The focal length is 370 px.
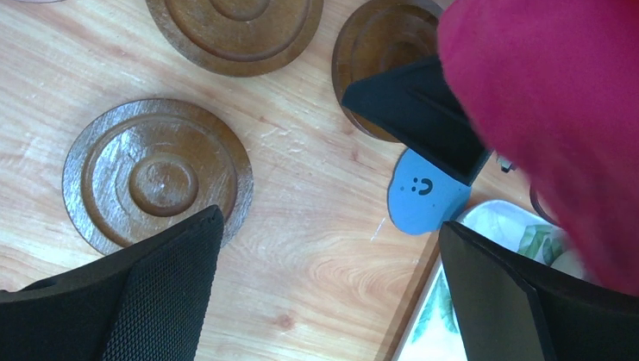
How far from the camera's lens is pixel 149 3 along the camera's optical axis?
21.5cm

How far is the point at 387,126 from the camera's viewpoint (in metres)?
0.187

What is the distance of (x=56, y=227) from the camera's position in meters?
0.229

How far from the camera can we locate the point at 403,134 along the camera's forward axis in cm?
18.2

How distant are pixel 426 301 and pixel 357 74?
20.6 centimetres

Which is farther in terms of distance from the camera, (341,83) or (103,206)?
(341,83)

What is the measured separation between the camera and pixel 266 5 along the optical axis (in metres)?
0.237

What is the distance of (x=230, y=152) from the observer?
24.9 cm

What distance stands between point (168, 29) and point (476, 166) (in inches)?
7.38

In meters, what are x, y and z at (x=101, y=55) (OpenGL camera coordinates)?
(-0.127, 0.073, -0.220)

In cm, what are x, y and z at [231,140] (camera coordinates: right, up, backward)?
(-5.8, 2.6, -25.0)

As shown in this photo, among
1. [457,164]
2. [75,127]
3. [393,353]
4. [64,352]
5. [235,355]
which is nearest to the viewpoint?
[64,352]

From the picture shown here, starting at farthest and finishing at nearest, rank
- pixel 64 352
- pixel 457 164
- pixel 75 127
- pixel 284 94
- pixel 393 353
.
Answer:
1. pixel 393 353
2. pixel 284 94
3. pixel 75 127
4. pixel 457 164
5. pixel 64 352

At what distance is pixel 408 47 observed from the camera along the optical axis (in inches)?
10.98

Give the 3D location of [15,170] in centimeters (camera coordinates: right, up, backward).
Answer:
(-17.4, 0.6, -21.7)

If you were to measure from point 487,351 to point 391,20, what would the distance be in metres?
0.235

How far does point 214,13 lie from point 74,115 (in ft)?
0.335

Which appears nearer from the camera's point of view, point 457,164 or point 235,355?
point 457,164

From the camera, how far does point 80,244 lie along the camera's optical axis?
0.236m

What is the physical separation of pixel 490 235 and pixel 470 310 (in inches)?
10.30

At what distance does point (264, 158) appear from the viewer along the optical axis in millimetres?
264

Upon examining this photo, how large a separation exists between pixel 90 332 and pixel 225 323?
222 millimetres

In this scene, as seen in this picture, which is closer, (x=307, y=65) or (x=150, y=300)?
(x=150, y=300)
